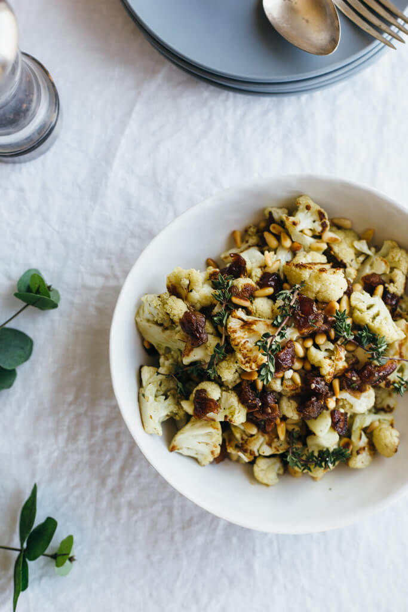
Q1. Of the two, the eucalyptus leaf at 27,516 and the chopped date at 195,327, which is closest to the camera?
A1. chopped date

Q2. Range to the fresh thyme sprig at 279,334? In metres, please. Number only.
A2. 0.460

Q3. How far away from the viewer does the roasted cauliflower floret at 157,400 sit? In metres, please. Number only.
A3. 0.499

